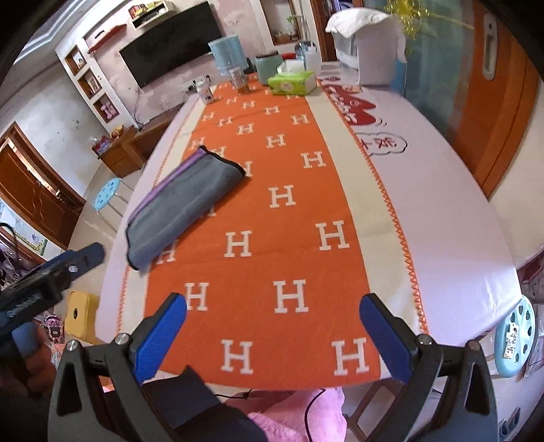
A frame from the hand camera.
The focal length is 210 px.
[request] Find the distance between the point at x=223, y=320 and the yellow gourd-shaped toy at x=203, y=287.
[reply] No yellow gourd-shaped toy in view.
[request] Camera-wise, the point at x=126, y=174 or the point at x=224, y=293, which is closer?
[reply] The point at x=224, y=293.
[request] In this photo, does the towel at x=184, y=207 lie less than 79 cm from the point the shot was taken from?
[reply] Yep.
